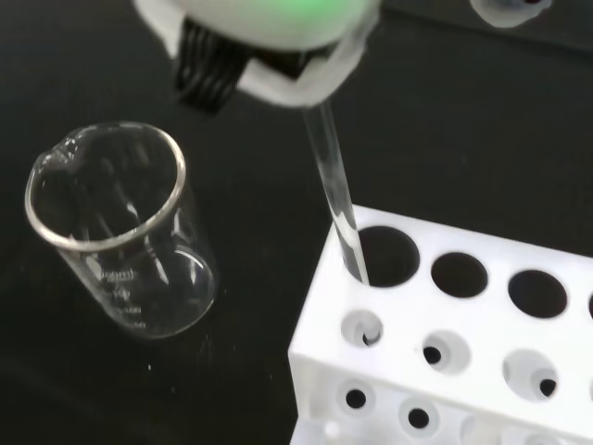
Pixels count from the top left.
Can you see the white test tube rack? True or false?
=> True.
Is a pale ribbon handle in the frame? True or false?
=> False.
